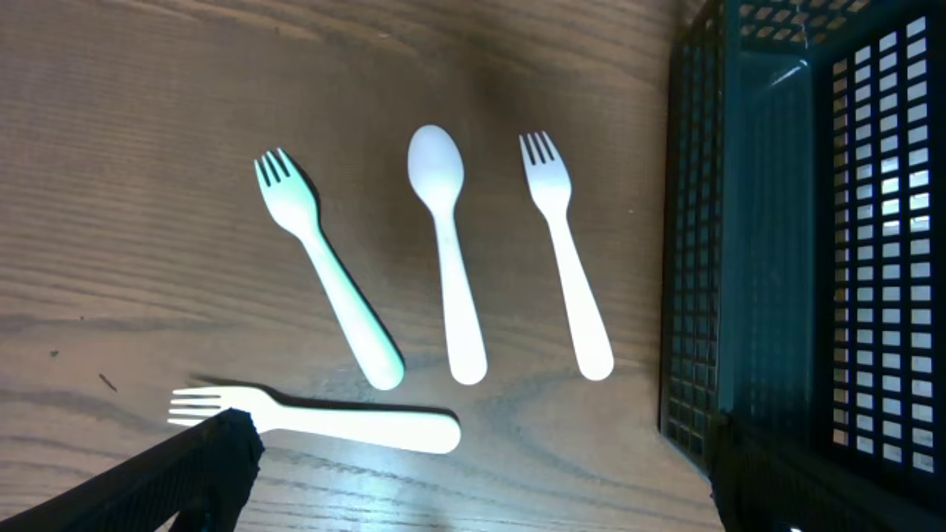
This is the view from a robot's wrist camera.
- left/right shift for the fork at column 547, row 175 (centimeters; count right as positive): 4
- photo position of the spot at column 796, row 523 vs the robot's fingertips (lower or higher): lower
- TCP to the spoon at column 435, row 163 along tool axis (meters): 0.22
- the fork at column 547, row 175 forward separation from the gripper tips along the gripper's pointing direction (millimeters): 223
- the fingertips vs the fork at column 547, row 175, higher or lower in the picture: lower
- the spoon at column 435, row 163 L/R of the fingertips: left
